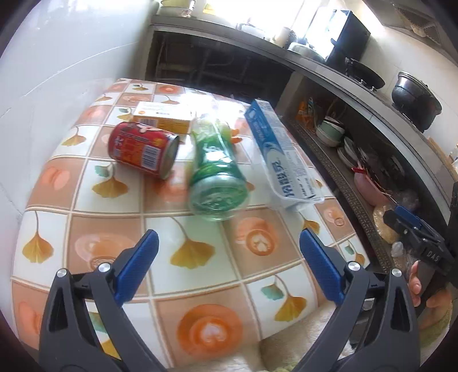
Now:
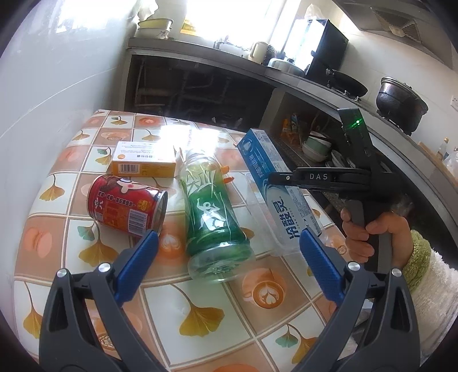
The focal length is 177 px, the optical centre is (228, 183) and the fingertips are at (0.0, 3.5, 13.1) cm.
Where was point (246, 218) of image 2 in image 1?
[249, 173]
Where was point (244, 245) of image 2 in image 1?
[239, 180]
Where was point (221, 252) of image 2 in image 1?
[218, 180]
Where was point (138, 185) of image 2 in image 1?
[155, 128]
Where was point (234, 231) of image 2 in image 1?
[231, 167]
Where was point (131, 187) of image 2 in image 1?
[149, 129]
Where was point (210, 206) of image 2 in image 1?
[215, 149]
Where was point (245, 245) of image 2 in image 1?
[240, 180]
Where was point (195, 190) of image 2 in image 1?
[204, 138]
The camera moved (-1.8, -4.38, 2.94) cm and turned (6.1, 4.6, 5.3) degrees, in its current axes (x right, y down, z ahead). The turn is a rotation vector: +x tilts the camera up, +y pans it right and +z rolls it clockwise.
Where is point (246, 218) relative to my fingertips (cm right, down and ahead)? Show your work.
Same point in image 1: (249, 173)
Lens distortion: small
Corrected for the turn = (249, 173) rotated by (-6.1, -4.6, -5.3) degrees = (235, 191)
Disparity in y = 191 - 218 = -27 px
Pixels from centre = 191 - 183 = 8 px
Depth = (focal length * move down - pixels from centre * move ahead) / disparity = (177 * (-4.38) - 8 * 2.94) / (-27) = (-775.26 - 23.52) / (-27) = -798.78 / (-27) = 29.6 cm
Right of the camera = (x - centre x) * depth / focal length = (246 - 228) * 29.6 / 177 = 3.0 cm
Down from the camera = (y - centre y) * depth / focal length = (218 - 183) * 29.6 / 177 = 5.9 cm
From the fingertips = (right, down, depth) - fingertips = (3.0, 5.9, 29.6) - (0.0, 3.5, 13.1) = (3.0, 2.4, 16.5) cm
Between the fingers? no
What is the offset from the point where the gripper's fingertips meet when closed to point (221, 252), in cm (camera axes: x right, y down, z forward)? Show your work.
Same point in image 1: (218, 180)
Lens distortion: too large to triangulate
Depth by eye: about 15.6 cm
Right of the camera: about -0.7 cm
Down from the camera: about 6.5 cm
From the fingertips = (right, down, depth) - fingertips = (-0.7, 6.5, 15.6) - (0.0, 3.5, 13.1) = (-0.7, 3.0, 2.5) cm
Between the fingers? no
